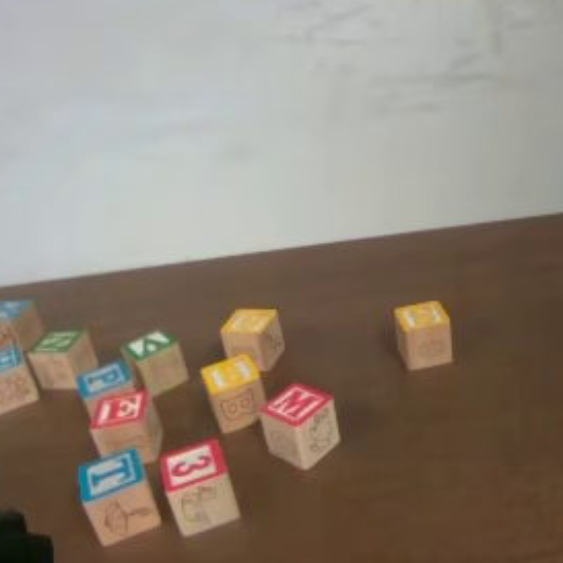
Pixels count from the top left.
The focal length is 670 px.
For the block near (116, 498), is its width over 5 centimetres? no
